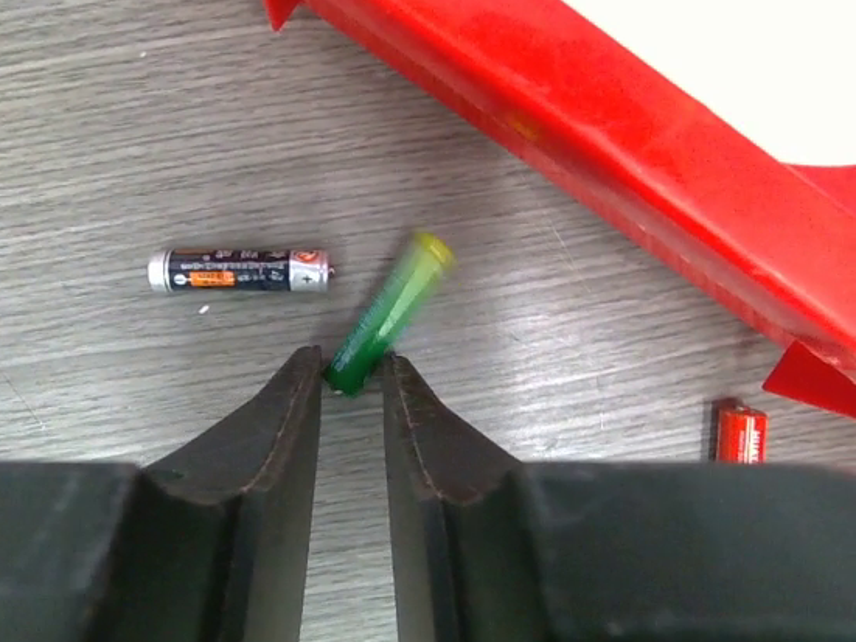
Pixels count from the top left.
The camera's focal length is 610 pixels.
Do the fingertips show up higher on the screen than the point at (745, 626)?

yes

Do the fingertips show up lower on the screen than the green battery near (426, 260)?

yes

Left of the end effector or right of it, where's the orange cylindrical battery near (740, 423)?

right

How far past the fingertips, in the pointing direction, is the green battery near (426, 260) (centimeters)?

~1.9 cm

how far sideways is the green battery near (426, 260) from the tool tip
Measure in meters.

right by 0.018 m

